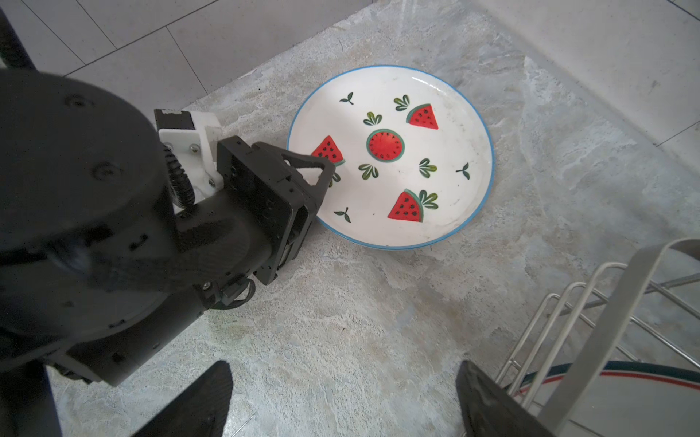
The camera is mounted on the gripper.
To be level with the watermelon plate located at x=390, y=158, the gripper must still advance 0.206 m.
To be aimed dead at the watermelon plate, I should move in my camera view up.
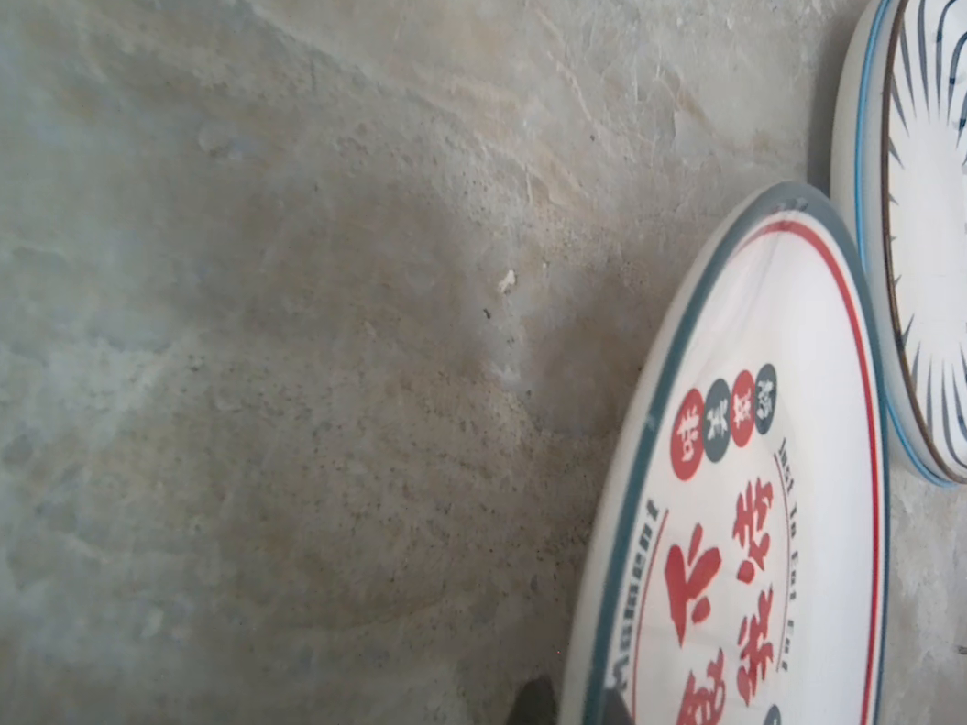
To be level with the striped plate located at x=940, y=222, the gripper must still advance 0.218 m.
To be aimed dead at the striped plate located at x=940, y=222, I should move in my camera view up.
